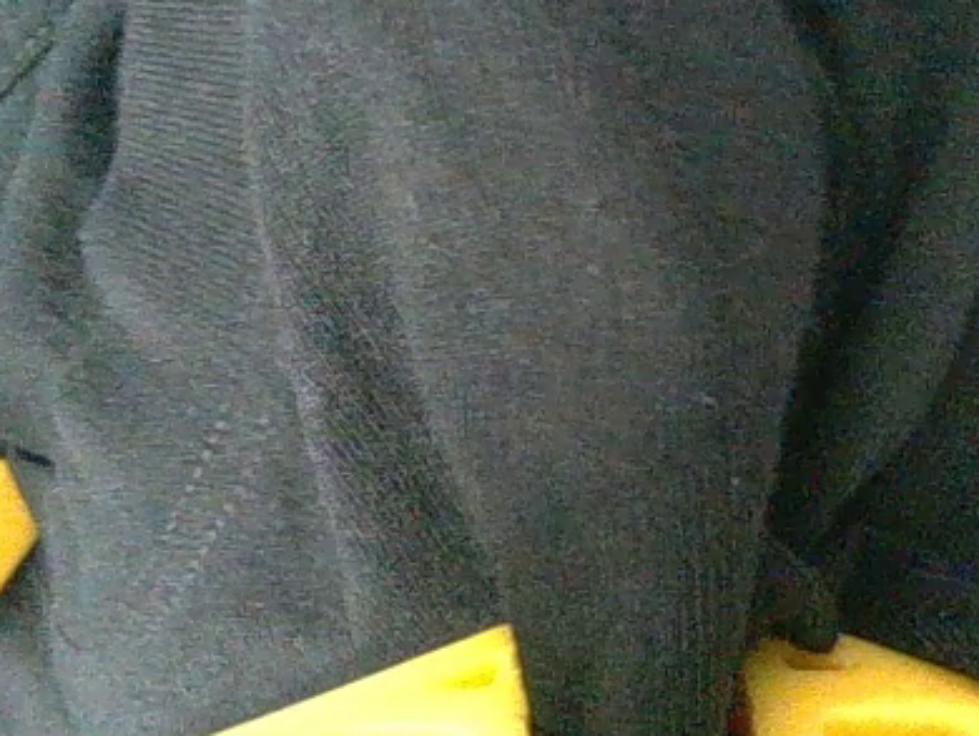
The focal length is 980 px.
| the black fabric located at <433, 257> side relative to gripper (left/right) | Left. |
